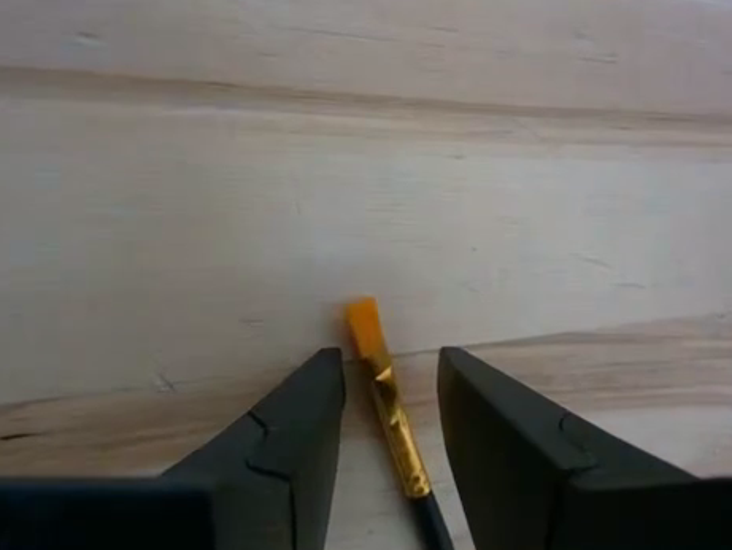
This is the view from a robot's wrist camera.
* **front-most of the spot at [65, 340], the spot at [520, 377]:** the spot at [65, 340]
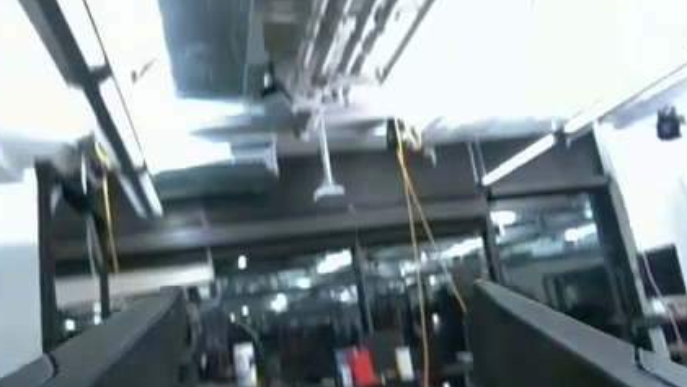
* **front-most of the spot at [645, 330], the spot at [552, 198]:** the spot at [645, 330]
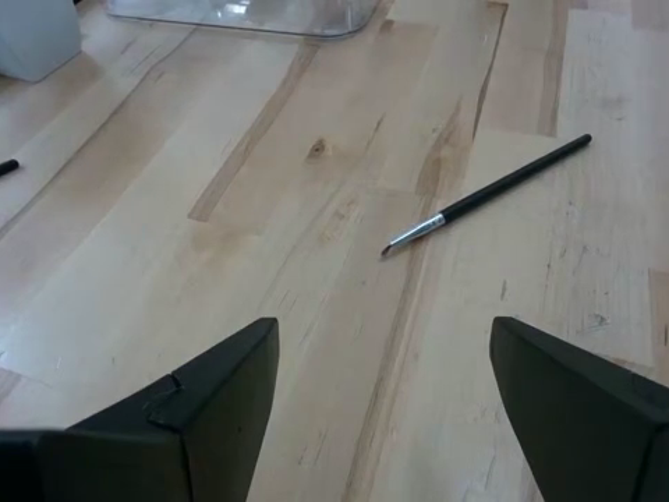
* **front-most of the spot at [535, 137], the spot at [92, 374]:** the spot at [92, 374]
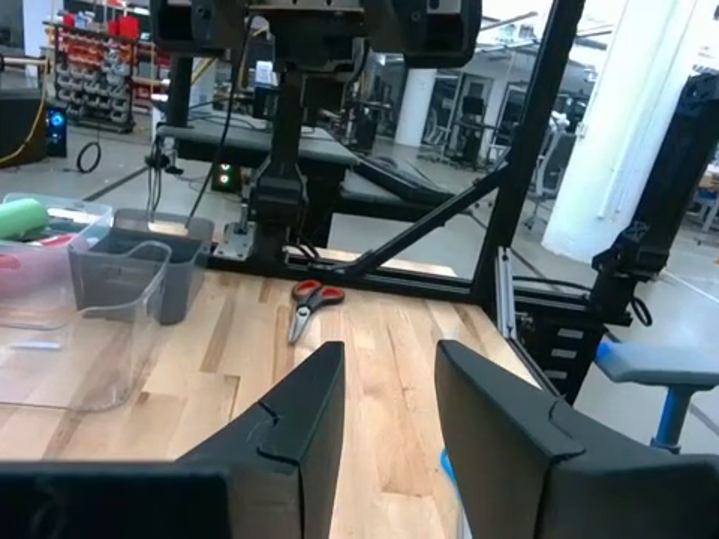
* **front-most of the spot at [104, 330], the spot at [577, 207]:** the spot at [104, 330]
